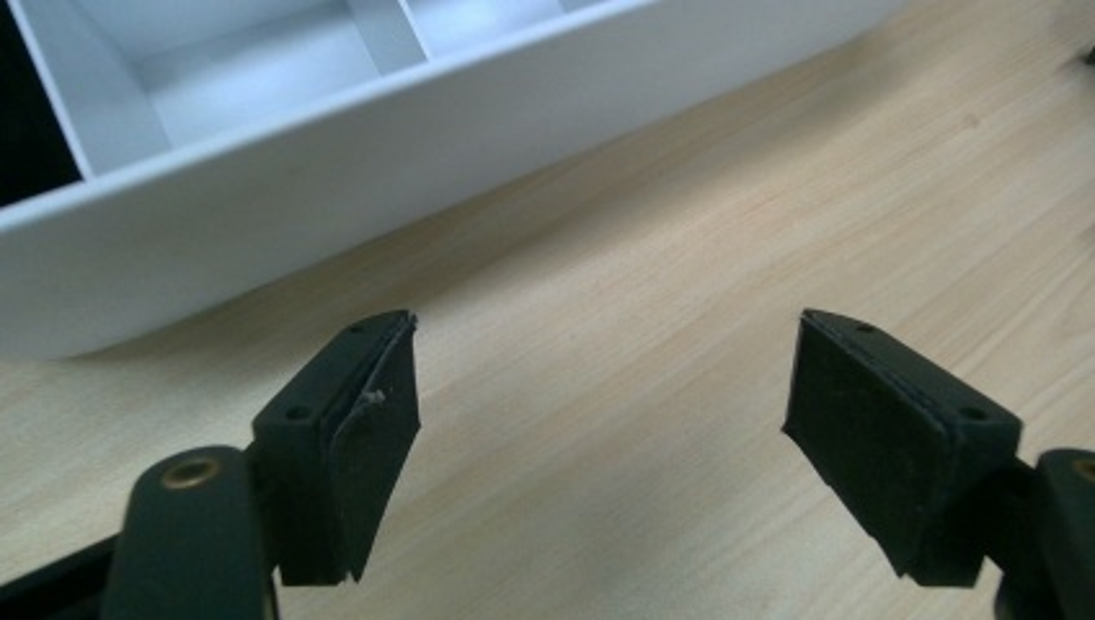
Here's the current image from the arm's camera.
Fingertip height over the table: 0.05 m
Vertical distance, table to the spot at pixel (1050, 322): 0.00 m
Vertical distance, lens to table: 0.16 m
